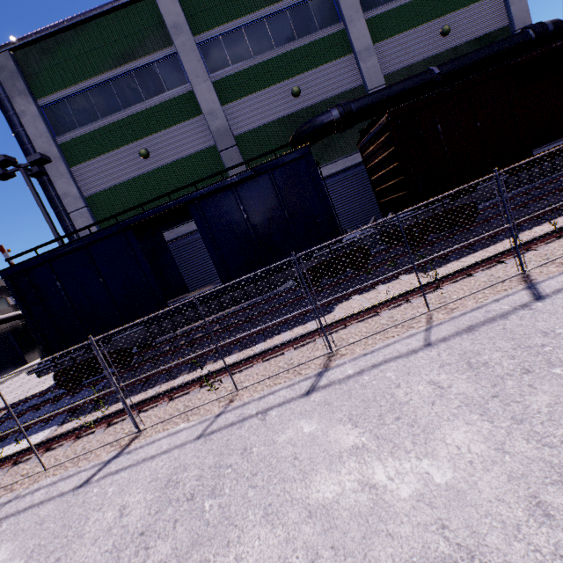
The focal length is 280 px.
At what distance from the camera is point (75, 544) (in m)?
3.69

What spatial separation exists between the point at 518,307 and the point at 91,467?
805cm

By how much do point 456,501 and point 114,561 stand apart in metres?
3.85

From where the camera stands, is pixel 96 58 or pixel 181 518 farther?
pixel 96 58

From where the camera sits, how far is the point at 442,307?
563 cm

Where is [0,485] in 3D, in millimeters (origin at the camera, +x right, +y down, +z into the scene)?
(-5815, 4213, 5824)

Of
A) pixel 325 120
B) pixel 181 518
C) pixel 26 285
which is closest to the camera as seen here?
pixel 181 518

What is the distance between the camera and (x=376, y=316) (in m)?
6.37

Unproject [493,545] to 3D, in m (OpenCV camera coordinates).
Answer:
(1.68, 2.09, 2.22)

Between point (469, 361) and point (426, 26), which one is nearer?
point (469, 361)

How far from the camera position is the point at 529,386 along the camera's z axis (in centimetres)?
351

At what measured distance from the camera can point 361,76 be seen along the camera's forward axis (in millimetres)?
14000

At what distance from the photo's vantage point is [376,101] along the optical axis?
12750 mm

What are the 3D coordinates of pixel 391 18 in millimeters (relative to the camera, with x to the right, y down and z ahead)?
(5383, -12950, 13836)

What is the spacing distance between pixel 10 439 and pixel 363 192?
55.5ft

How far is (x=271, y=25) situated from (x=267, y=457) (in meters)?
17.8

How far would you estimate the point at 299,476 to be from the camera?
337 centimetres

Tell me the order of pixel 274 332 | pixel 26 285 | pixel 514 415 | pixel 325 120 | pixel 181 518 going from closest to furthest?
pixel 514 415, pixel 181 518, pixel 274 332, pixel 26 285, pixel 325 120

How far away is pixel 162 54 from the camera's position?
13406mm

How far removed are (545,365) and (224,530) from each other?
4474mm

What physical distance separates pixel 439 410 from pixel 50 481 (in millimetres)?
6898

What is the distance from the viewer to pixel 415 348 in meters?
4.75

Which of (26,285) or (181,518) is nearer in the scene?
(181,518)
